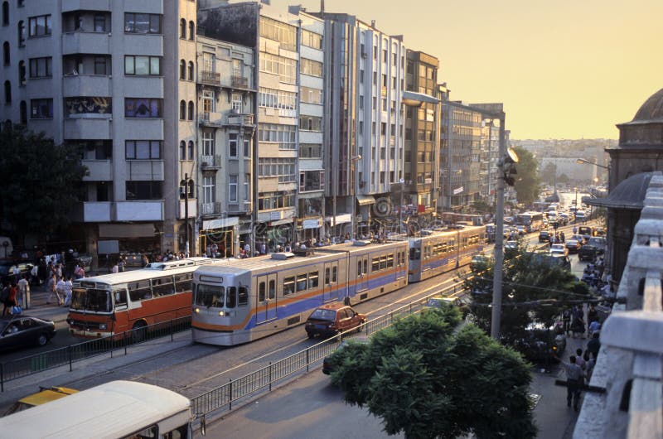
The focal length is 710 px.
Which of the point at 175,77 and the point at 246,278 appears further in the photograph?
the point at 175,77

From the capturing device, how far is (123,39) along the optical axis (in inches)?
1714

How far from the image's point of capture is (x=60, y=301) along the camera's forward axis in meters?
32.7

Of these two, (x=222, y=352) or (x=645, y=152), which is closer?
(x=222, y=352)

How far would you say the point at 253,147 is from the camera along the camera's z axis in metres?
53.1

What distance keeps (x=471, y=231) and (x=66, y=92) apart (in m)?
29.8

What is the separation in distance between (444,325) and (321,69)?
167 feet

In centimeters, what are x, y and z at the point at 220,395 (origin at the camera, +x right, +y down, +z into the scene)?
(-305, 482, 1948)

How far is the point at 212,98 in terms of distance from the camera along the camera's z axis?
49.1m

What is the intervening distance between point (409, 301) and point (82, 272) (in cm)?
1657

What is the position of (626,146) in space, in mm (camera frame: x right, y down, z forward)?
(14708, -3651, 35406)

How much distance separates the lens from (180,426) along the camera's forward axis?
13.8 metres

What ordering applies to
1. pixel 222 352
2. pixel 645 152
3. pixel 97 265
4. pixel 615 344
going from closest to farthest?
pixel 615 344
pixel 222 352
pixel 645 152
pixel 97 265

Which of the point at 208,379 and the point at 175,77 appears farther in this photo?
the point at 175,77

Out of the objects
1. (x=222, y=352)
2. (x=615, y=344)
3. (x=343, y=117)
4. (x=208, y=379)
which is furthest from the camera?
(x=343, y=117)

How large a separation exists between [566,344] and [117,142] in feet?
95.7

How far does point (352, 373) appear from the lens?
1497 cm

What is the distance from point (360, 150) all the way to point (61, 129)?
33940 mm

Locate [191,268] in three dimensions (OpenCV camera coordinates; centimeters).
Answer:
(-574, 202, 2908)

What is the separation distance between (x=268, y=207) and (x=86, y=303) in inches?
1197

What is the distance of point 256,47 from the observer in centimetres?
5291

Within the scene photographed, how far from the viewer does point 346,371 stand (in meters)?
15.0

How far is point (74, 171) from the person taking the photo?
4059 cm
